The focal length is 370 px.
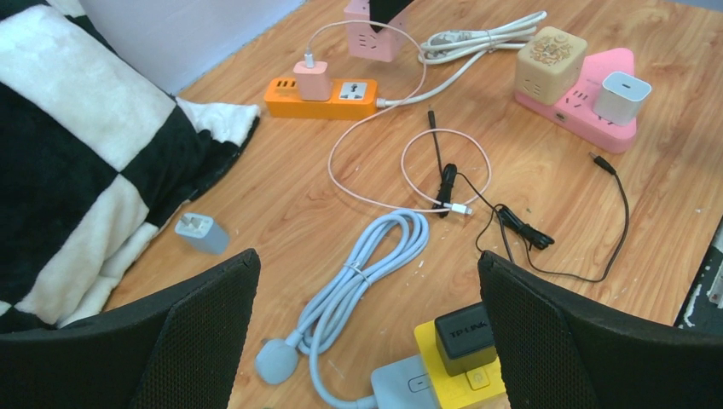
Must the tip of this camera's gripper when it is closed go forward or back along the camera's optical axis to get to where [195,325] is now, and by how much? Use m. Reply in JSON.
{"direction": "back", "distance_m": 0.053}

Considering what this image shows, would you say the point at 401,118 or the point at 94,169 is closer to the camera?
the point at 94,169

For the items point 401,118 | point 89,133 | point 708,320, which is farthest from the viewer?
point 401,118

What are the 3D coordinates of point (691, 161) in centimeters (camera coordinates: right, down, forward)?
(35.9, -5.2, 40.4)

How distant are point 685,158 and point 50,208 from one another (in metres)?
0.650

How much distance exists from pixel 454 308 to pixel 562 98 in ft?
0.938

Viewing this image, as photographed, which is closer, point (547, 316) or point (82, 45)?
point (547, 316)

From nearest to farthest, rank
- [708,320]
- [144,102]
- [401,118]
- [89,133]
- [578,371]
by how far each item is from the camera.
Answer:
[578,371] < [708,320] < [89,133] < [144,102] < [401,118]

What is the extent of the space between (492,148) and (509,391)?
0.379m

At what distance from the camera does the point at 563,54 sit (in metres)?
0.394

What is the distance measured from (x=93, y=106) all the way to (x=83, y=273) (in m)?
0.168

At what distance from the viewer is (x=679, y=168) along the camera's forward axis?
401 millimetres

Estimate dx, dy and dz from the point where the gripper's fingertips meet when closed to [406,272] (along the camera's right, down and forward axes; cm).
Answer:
(4.0, 4.7, 23.1)

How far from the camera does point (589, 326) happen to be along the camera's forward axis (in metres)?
0.073

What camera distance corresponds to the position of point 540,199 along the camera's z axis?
1.326 ft

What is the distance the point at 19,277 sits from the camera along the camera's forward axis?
1.025 ft

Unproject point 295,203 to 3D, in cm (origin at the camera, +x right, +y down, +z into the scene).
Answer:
(-8.8, -0.6, 44.7)

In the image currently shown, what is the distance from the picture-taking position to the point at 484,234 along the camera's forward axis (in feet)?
1.284

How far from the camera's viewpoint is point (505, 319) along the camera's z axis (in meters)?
0.117

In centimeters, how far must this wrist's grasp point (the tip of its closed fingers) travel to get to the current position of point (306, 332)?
22.8

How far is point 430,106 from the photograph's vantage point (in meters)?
0.487

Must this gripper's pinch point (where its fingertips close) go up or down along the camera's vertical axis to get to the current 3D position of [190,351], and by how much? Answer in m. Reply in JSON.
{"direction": "down", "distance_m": 0.018}

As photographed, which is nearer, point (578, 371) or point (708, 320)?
point (578, 371)

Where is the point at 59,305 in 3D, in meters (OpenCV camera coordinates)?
(-0.300, 0.094, 0.353)

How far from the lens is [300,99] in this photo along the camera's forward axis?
50.2cm

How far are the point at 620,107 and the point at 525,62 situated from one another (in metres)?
0.109

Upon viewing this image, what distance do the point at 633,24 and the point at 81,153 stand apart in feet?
2.409
